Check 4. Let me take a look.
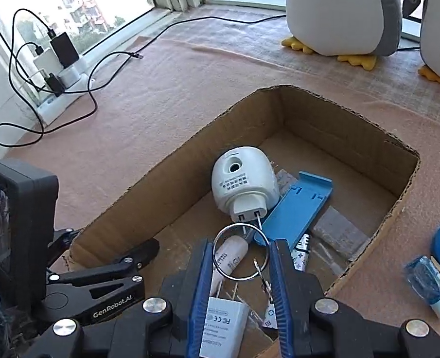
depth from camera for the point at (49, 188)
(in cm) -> 15.0 cm, roughly.
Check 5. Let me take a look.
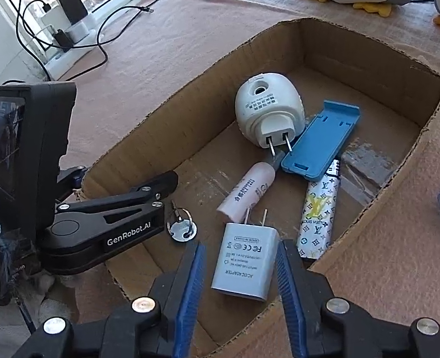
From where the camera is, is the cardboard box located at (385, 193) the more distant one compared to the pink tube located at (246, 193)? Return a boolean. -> False
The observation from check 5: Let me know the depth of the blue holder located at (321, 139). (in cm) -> Maybe 22.8 cm.
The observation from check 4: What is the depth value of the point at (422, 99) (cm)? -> About 30.0 cm.
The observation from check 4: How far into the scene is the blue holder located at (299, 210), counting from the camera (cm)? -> I'd estimate 24.3 cm.
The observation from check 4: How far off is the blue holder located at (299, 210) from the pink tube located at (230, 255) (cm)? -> Around 6.8 cm.
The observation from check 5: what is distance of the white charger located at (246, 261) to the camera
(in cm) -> 18.3 cm.
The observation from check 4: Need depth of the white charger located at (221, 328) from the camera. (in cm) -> Around 19.1 cm.
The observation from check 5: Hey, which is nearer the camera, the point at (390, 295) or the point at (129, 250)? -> That would be the point at (390, 295).
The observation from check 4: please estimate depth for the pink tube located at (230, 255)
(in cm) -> Maybe 23.3 cm.
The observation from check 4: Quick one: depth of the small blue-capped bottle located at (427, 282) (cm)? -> The camera is 16.9 cm from the small blue-capped bottle located at (427, 282).
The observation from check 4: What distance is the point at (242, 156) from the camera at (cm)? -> It's 24.6 cm away.
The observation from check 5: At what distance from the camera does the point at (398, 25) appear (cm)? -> It's 30.4 cm away.
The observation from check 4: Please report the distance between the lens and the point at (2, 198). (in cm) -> Close to 14.2 cm.
